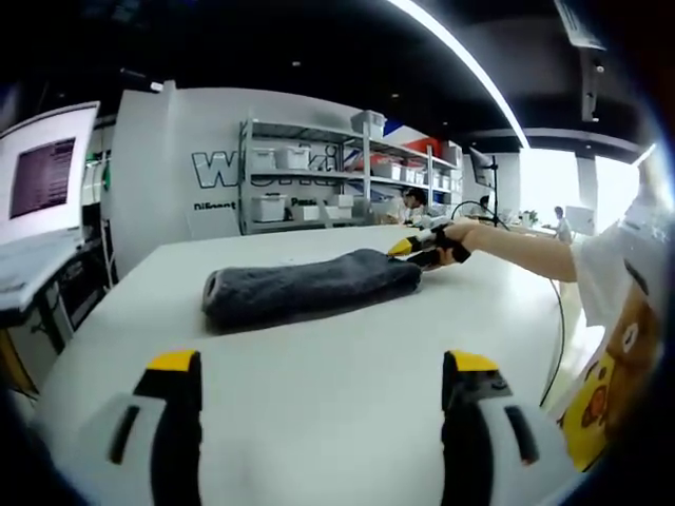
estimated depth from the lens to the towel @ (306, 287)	30.1 cm
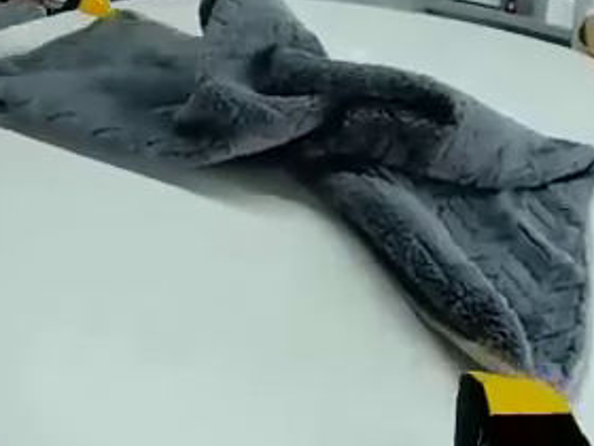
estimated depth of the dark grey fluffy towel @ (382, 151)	25.2 cm
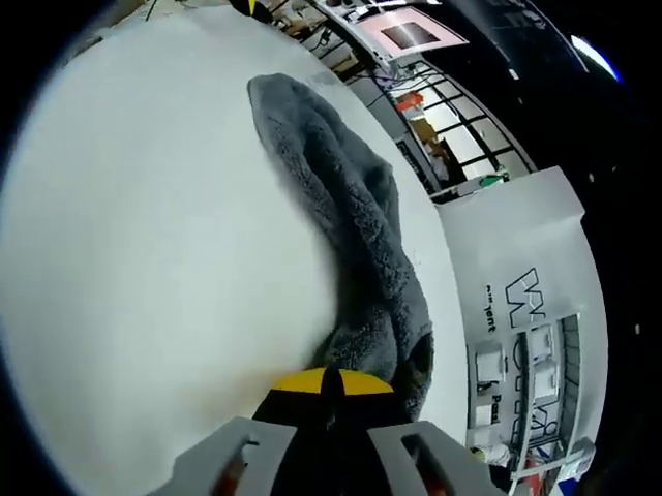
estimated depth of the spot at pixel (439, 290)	50.6 cm
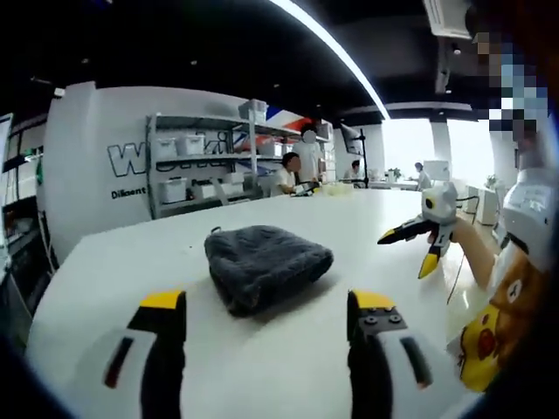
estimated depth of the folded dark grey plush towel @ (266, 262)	27.1 cm
